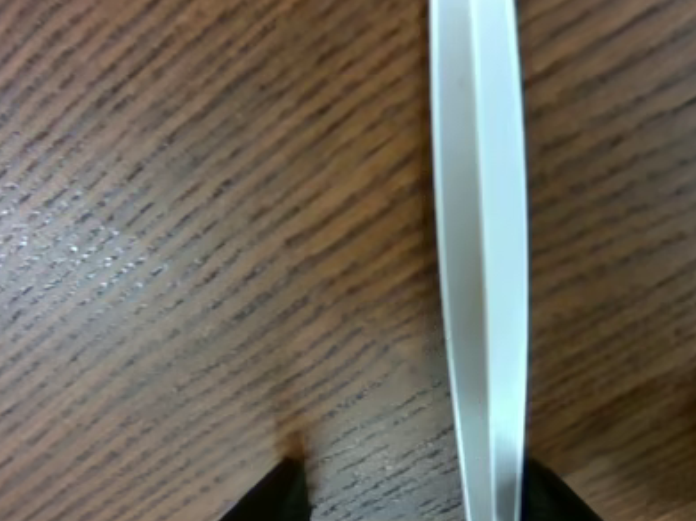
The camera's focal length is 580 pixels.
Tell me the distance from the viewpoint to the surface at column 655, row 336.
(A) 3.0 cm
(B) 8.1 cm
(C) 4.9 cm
B

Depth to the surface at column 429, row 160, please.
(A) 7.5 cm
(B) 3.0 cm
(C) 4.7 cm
A

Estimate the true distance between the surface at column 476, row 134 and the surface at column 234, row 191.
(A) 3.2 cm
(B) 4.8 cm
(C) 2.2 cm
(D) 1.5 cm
A

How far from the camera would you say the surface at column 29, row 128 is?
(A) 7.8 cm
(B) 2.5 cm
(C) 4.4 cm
A

